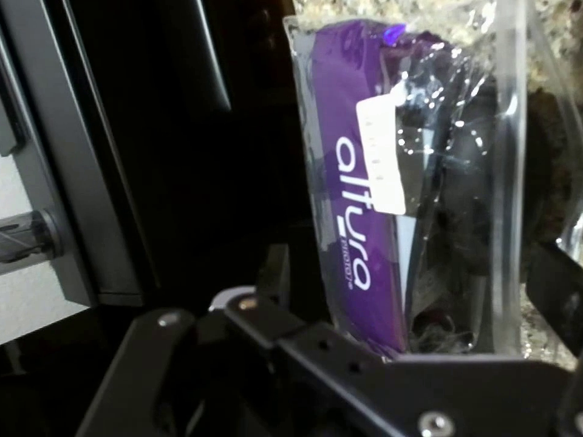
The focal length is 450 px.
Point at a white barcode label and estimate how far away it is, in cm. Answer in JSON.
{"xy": [376, 107], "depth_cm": 19.2}
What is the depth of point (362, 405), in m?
0.075
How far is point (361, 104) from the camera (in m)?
0.201
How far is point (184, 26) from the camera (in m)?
0.987
